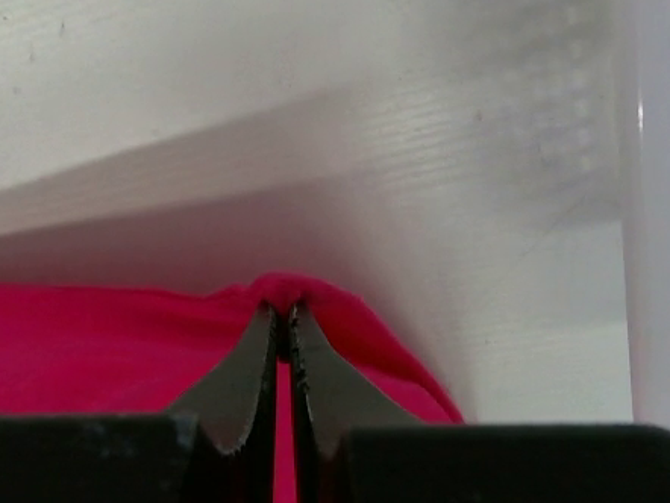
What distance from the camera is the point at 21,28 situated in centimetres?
18.8

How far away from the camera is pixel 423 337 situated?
0.838 ft

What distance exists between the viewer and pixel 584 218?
0.229 metres

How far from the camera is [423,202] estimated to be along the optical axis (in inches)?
8.81

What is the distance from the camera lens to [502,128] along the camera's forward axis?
0.689ft

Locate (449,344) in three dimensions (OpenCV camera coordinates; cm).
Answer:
(4.8, 3.9, 25.8)

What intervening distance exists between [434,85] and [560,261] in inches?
3.47

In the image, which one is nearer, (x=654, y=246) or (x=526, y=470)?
(x=526, y=470)

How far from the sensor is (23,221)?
0.225m

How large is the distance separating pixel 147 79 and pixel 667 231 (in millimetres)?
192

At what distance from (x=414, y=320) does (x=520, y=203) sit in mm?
64

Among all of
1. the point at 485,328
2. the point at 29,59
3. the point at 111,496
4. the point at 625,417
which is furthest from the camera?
the point at 625,417

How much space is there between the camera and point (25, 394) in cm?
24.3

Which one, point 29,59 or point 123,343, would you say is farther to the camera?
point 123,343

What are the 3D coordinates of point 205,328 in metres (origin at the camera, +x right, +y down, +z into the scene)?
(-0.048, 0.028, 0.218)

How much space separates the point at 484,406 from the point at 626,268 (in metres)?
0.087

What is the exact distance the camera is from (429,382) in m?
0.252

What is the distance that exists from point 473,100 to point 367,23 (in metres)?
0.045

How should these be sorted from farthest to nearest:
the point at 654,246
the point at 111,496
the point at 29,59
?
the point at 654,246 → the point at 29,59 → the point at 111,496

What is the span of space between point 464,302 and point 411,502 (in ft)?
0.723

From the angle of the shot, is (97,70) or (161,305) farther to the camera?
(161,305)

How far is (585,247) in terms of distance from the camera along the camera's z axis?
0.771 ft

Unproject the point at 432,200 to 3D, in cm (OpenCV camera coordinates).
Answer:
(3.6, -1.9, 22.4)
